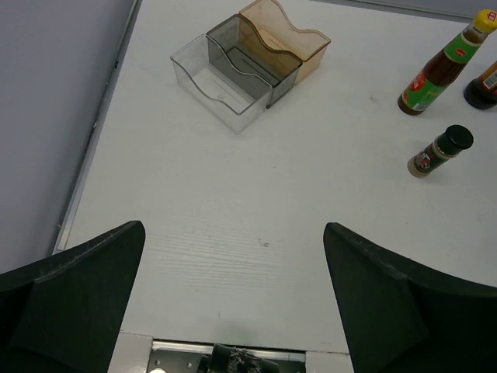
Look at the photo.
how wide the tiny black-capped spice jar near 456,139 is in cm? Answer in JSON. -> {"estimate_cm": 3.5}
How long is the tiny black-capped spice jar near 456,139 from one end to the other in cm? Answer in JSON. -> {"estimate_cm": 10.4}
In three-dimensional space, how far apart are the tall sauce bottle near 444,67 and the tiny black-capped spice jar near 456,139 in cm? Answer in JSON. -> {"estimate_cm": 13.0}
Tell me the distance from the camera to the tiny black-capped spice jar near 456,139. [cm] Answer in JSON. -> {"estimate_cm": 42.6}
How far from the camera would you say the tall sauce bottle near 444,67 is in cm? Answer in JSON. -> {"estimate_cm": 47.2}
